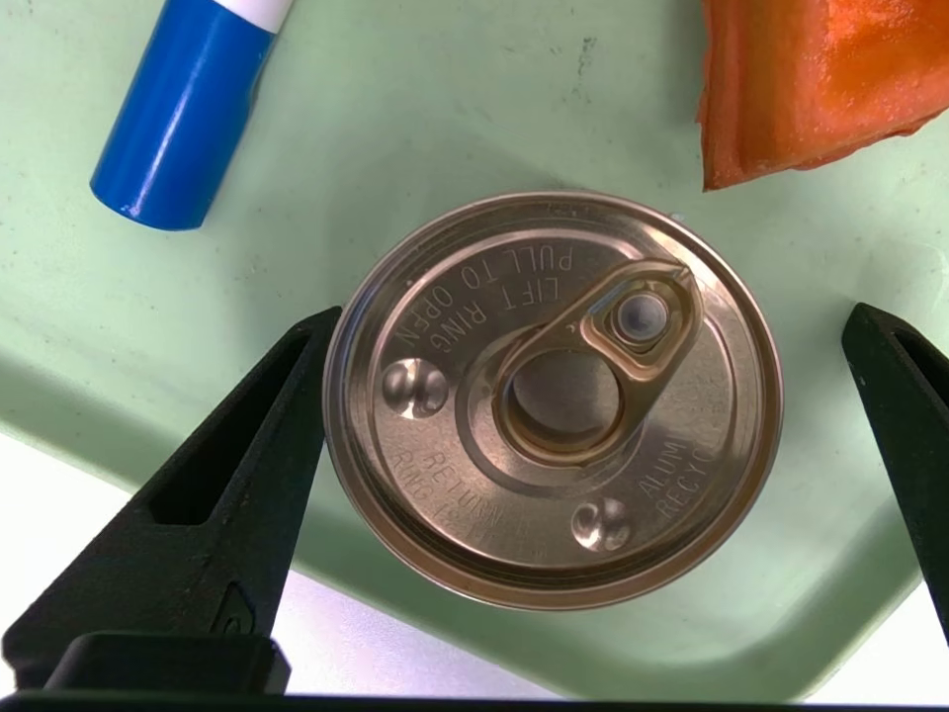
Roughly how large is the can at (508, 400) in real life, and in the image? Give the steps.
Physical size: about 6.6 cm
Edges: (324, 400), (782, 400)
Apparent size = 782 - 324 = 458 px
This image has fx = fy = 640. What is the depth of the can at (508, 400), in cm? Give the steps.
Depth = focal length * physical size / apparent size = 640 * 6.6 / 458 = 9.2 cm
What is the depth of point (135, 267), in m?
0.125
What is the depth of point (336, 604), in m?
0.152
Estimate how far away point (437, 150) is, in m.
0.116
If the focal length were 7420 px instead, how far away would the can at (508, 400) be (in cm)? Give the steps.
Depth = focal length * physical size / apparent size = 7420 * 6.6 / 458 = 106.9 cm
